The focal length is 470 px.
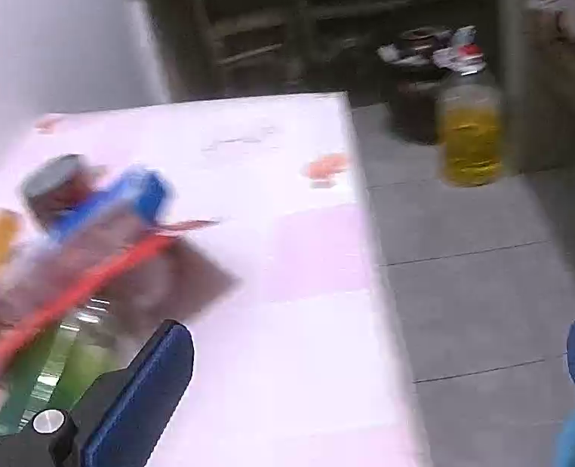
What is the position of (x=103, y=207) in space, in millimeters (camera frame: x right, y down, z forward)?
(-124, -15, 293)

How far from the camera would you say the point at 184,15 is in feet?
4.766

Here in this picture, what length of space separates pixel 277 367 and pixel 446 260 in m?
0.747

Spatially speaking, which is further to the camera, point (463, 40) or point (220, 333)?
point (463, 40)

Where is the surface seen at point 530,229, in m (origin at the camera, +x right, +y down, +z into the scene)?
(0.541, -0.002, 0.941)

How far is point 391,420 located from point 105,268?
0.635ft

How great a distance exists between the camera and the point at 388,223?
1087 mm

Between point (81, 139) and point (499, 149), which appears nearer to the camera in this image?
point (81, 139)

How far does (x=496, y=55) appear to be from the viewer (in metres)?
1.098

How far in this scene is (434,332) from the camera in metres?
0.818

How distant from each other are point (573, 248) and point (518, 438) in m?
0.463

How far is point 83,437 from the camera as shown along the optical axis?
0.238 feet

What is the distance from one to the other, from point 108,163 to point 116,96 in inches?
26.86

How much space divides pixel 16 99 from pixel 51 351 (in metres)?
0.707

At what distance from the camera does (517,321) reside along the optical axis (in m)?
0.777

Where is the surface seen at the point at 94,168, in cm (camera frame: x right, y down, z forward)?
(-25.3, -7.8, 56.3)

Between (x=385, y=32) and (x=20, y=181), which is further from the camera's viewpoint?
(x=385, y=32)

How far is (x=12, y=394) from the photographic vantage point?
0.223 m

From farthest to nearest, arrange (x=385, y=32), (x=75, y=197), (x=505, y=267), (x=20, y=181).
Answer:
(x=385, y=32)
(x=505, y=267)
(x=20, y=181)
(x=75, y=197)

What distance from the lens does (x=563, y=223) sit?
92.4 cm

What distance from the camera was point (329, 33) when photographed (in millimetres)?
1465

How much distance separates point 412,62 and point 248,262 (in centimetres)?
98.4

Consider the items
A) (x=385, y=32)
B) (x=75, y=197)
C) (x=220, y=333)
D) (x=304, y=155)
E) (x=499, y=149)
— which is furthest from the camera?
(x=385, y=32)
